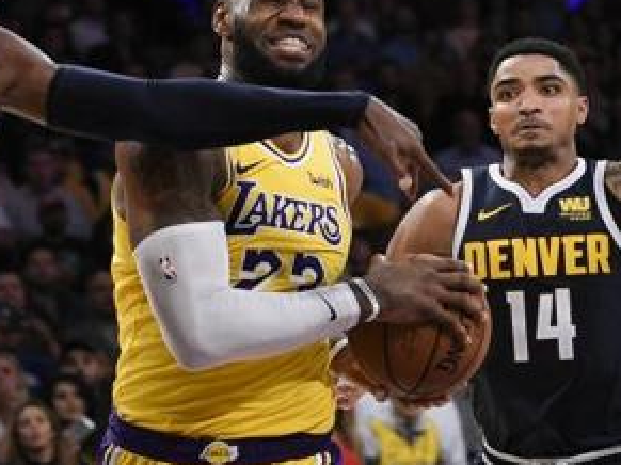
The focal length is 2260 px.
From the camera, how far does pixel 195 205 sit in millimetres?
5142

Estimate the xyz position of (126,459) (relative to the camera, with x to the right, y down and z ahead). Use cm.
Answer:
(-44, 54, 540)

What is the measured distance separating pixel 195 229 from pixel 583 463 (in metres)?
1.78

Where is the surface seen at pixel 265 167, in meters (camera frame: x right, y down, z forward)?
(-0.11, -0.15, 5.37)

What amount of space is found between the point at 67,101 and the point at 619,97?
39.1 ft

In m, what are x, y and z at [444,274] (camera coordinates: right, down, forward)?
(0.31, 0.10, 5.27)

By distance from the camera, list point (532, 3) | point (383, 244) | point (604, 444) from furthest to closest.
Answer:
point (532, 3)
point (383, 244)
point (604, 444)

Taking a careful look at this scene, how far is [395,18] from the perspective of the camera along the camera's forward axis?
54.5ft

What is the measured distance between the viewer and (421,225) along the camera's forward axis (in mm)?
6737

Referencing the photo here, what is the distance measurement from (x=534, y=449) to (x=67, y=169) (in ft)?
24.0

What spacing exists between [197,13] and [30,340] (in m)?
5.16

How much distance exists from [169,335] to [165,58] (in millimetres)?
10206

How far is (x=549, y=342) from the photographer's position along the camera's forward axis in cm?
646

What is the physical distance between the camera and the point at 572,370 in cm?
642

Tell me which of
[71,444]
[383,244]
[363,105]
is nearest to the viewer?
[363,105]

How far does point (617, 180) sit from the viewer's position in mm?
6673

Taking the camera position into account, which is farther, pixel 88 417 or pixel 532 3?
pixel 532 3

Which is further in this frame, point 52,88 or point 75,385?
point 75,385

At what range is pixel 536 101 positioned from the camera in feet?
22.1

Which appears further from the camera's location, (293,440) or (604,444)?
(604,444)

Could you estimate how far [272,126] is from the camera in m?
4.75

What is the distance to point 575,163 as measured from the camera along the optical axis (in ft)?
22.2

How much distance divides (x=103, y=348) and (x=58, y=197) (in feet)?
4.82
